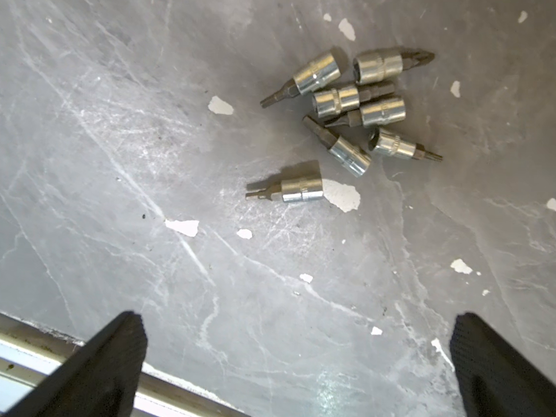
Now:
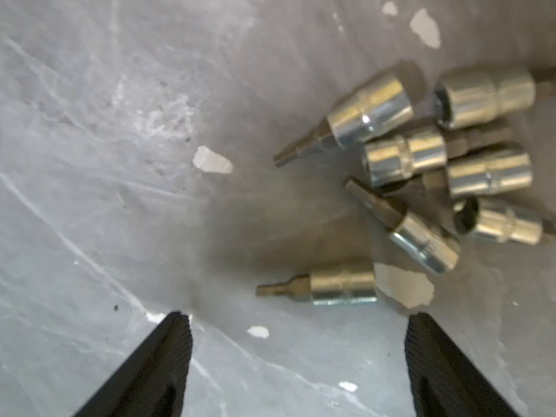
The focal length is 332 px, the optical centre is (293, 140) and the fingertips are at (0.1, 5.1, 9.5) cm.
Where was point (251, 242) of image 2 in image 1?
[242, 163]
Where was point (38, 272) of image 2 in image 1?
[89, 188]
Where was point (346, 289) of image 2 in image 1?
[304, 189]
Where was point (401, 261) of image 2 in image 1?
[338, 176]
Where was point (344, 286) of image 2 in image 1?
[302, 188]
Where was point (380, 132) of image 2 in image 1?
[322, 85]
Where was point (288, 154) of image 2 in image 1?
[269, 99]
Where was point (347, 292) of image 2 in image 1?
[304, 190]
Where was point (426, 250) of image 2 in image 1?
[349, 159]
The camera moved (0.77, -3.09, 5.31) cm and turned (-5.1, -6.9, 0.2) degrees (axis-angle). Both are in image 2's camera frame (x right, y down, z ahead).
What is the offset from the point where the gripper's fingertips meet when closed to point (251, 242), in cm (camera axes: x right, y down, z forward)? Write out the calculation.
In image 1: (242, 163)
Lens distortion: small
With the camera's turn undone = (242, 163) rotated by (5.1, 6.9, -0.2) degrees = (282, 133)
Shift in y = 133 - 242 = -109 px
Pixels from centre = 133 - 140 = -7 px
Depth = (focal length * move down - pixels from centre * move ahead) / shift = (332 * (-3.09) - (-7) * 5.31) / (-109) = (-1025.88 - (-37.17)) / (-109) = -988.71 / (-109) = 9.1 cm
Right of the camera ~ -1.2 cm
Down from the camera ~ 2.6 cm
Offset = (right, down, depth) - fingertips = (-1.2, 2.6, 9.1) - (0.1, 5.1, 9.5) = (-1.3, -2.5, -0.4) cm
Between the fingers? no
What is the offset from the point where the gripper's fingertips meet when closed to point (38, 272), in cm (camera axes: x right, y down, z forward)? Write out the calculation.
In image 1: (89, 188)
Lens distortion: small
With the camera's turn undone = (89, 188) rotated by (5.1, 6.9, -0.2) degrees = (142, 157)
Shift in y = 157 - 272 = -115 px
Pixels from centre = 157 - 140 = 17 px
Depth = (focal length * move down - pixels from centre * move ahead) / shift = (332 * (-3.09) - 17 * 5.31) / (-115) = (-1025.88 - 90.27) / (-115) = -1116.15 / (-115) = 9.7 cm
Right of the camera ~ -7.5 cm
Down from the camera ~ 3.6 cm
Offset = (right, down, depth) - fingertips = (-7.5, 3.6, 9.7) - (0.1, 5.1, 9.5) = (-7.6, -1.5, 0.2) cm
Between the fingers? no
